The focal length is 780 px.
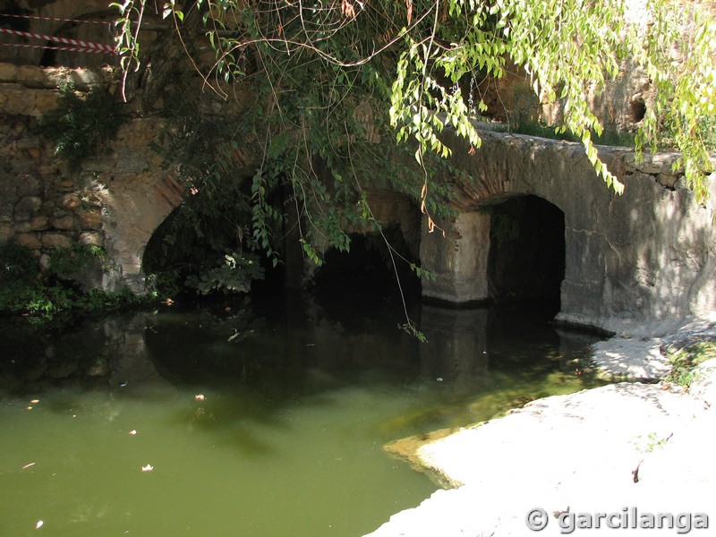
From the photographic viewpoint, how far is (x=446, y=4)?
5973 millimetres

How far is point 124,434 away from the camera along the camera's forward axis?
5.67m

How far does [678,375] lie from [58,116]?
7.10 m

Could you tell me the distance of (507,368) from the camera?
23.3ft

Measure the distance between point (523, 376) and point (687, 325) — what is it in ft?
5.13

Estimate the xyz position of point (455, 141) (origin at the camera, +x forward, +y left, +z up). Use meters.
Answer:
(8.80, -1.09, 1.42)

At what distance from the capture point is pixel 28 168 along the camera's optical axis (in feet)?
30.3

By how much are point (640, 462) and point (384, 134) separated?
159 inches

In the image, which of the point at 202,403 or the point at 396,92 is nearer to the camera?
the point at 396,92

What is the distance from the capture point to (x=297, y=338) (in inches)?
327

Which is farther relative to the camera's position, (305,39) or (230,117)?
(230,117)

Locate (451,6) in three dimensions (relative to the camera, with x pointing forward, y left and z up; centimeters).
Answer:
(472, -56, 158)

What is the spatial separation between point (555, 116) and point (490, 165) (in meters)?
3.54

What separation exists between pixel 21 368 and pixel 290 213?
4662 millimetres

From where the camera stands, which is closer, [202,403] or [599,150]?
[202,403]

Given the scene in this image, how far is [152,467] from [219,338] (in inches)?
124

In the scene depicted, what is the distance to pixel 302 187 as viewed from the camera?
611 cm

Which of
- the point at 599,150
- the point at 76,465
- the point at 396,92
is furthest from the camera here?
the point at 599,150

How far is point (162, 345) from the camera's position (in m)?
8.04

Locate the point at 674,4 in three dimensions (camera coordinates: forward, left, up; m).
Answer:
(4.77, -1.93, 1.61)

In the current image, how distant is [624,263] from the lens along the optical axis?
25.0 feet

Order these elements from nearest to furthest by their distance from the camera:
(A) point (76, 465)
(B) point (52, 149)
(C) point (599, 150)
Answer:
(A) point (76, 465) → (C) point (599, 150) → (B) point (52, 149)

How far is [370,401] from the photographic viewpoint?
6.32 metres
